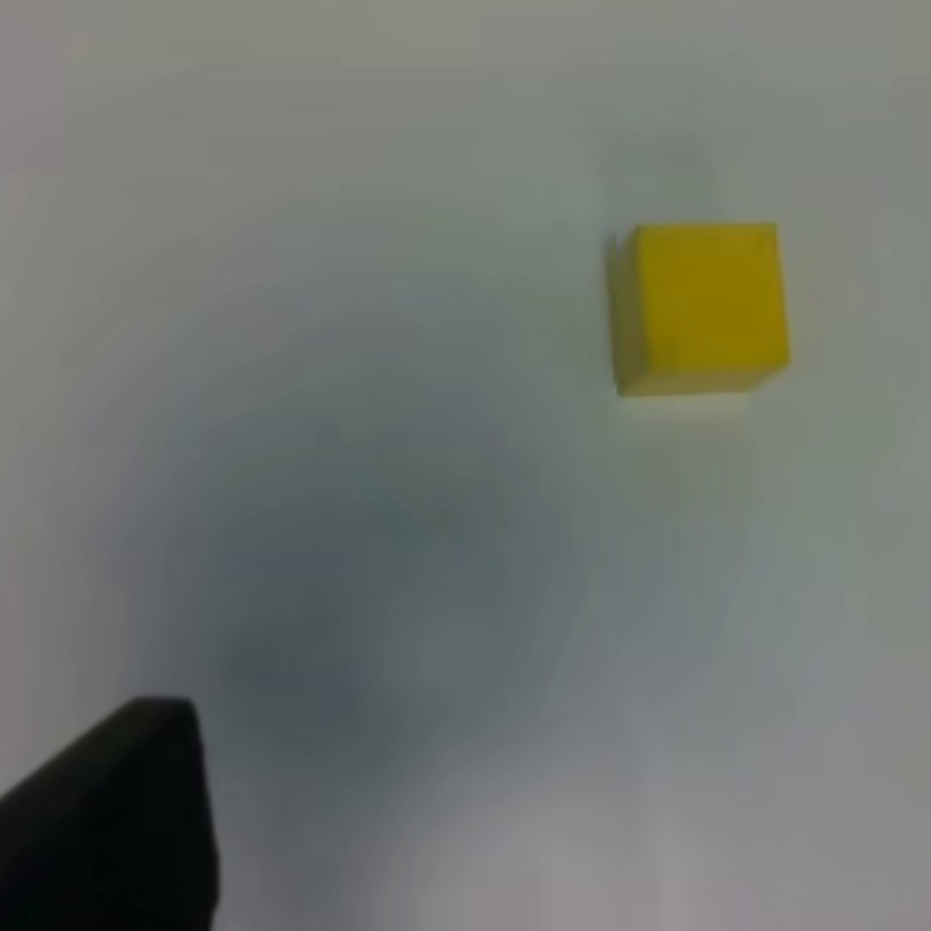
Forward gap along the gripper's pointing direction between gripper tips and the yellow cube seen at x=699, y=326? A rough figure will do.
Approx. 22 cm.
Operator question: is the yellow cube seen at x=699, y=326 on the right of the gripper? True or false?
True.
